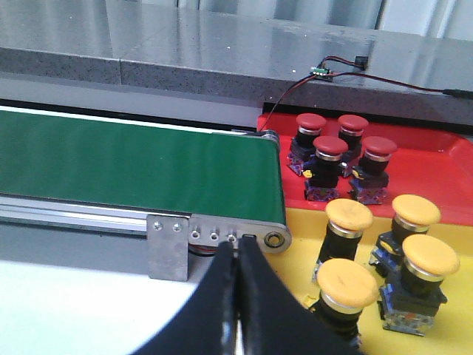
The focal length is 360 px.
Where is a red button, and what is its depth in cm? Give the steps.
Position in the image: (332, 146)
Edge pixels: (313, 142), (347, 148)
Apparent size = √((347 − 313)² + (148 − 142)²) = 35 px
Real size ≈ 3.7 cm
Distance = focal length × real size / apparent size = 360 × 3.7 / 35 = 38.1 cm
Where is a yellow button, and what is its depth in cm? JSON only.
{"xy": [345, 281], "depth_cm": 23.1}
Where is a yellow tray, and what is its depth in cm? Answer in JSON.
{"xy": [451, 336], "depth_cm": 29.6}
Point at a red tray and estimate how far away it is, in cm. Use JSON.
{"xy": [431, 166], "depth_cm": 54.5}
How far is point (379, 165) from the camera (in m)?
0.414
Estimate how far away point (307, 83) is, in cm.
53.7
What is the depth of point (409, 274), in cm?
27.4
